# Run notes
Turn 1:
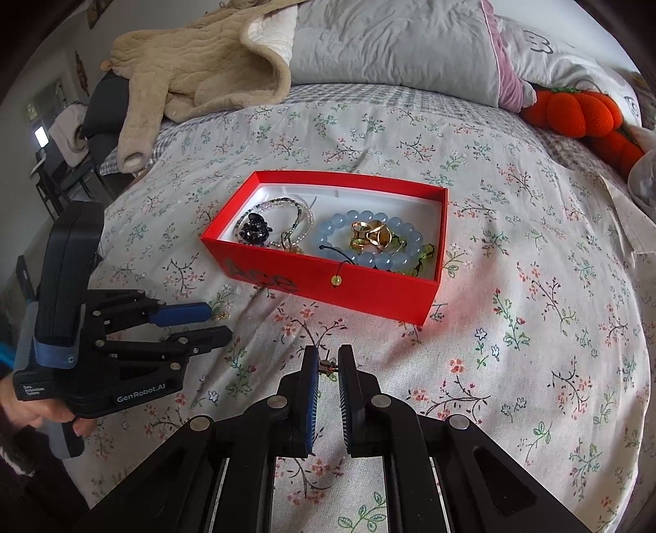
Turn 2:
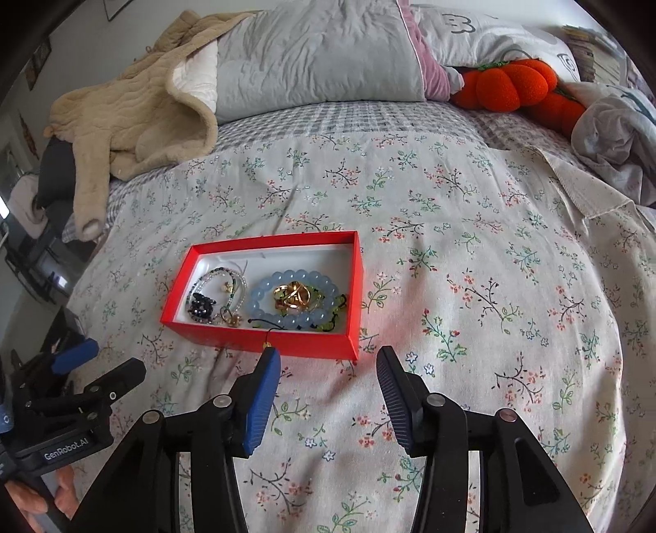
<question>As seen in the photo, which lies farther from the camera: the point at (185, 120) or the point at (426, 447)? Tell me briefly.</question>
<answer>The point at (185, 120) is the farther one.</answer>
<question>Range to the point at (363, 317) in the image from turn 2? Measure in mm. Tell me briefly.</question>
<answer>Close to 223 mm.</answer>
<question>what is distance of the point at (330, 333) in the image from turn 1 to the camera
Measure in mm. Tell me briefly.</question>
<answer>The depth is 175 mm.</answer>
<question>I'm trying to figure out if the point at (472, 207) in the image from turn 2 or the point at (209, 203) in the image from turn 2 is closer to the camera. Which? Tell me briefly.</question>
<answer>Going with the point at (472, 207) in the image from turn 2.</answer>
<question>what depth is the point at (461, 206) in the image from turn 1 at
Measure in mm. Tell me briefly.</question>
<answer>Depth: 234 mm.</answer>
